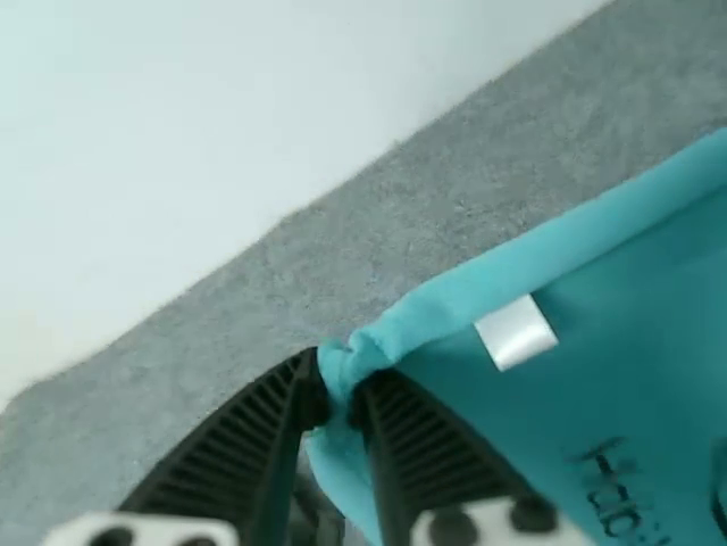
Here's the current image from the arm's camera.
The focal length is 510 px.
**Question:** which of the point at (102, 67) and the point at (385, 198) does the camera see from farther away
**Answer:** The point at (385, 198).

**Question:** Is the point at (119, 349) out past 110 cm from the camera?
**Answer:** No.

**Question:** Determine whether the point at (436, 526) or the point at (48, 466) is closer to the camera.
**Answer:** The point at (436, 526).

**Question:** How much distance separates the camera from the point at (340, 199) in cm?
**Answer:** ~41.5 cm.

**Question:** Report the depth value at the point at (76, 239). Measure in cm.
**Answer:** ~40.0 cm.

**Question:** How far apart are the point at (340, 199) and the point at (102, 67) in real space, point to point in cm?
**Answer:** ~18.5 cm.

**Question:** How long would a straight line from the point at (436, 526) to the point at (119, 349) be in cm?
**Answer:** ~46.4 cm.

